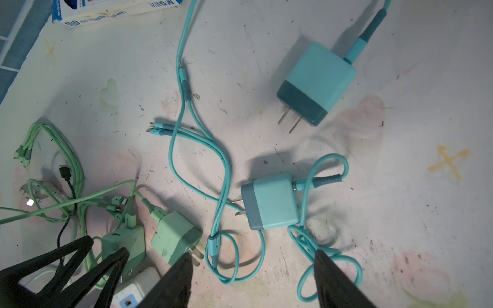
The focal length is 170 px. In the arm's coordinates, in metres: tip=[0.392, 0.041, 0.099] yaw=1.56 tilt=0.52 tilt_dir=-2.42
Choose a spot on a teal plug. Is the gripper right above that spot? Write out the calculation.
Teal plug: at (274, 201)
Spot straight below the gripper: (273, 217)
Offset right in the image ≈ 0.002 m
Offset up in the image ≈ 0.013 m
Image right, in the arm's axes = (cos(yaw), sin(yaw)) = (cos(1.56), sin(1.56)) = (0.011, 1.000)
Image up, in the arm's axes = (-sin(yaw), cos(yaw)) = (-1.000, 0.011)
Move = offset right × image right + offset up × image up = 0.002 × (0.011, 1.000) + 0.013 × (-1.000, 0.011) = (-0.013, 0.002) m
Target = tip + move = (0.392, 0.041) + (-0.013, 0.002) = (0.379, 0.043) m
Distance to move = √((-0.013)² + 0.002²) = 0.013 m
Lined up (within 0.02 m)? 0.013 < 0.02, so yes
